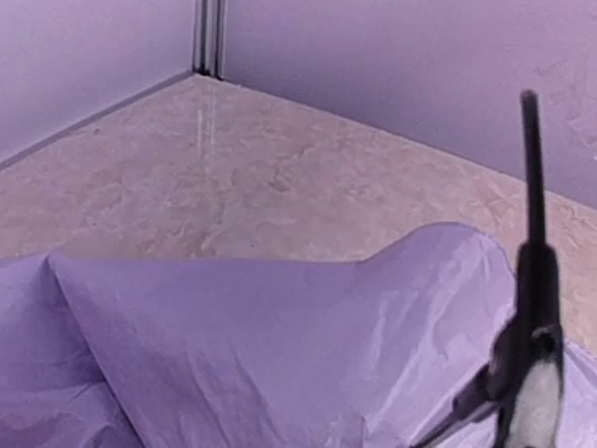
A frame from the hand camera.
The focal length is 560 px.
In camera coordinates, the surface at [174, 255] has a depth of 41.1 cm.
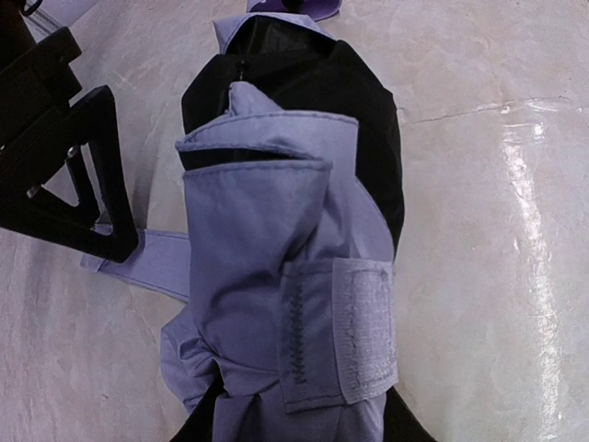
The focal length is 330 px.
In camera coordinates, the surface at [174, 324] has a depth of 12.2 cm.
